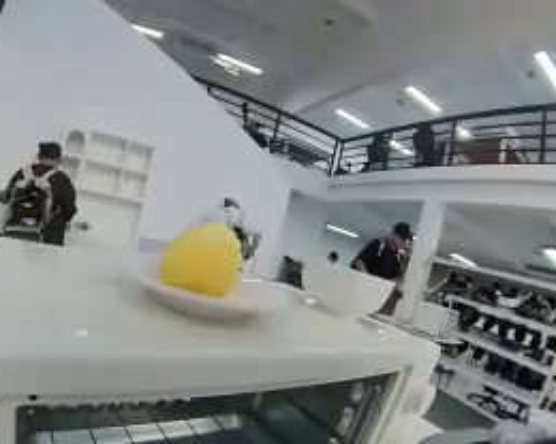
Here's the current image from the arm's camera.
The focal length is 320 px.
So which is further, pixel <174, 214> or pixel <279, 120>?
Of pixel <174, 214> and pixel <279, 120>, the more remote from the camera is pixel <279, 120>.
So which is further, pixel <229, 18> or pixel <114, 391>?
Of pixel <229, 18> and pixel <114, 391>, the more remote from the camera is pixel <229, 18>.
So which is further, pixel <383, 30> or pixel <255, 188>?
Of pixel <383, 30> and pixel <255, 188>, the more remote from the camera is pixel <383, 30>.
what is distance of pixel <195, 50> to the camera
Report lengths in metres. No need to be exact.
The depth of pixel <195, 50> is 5.4 metres.
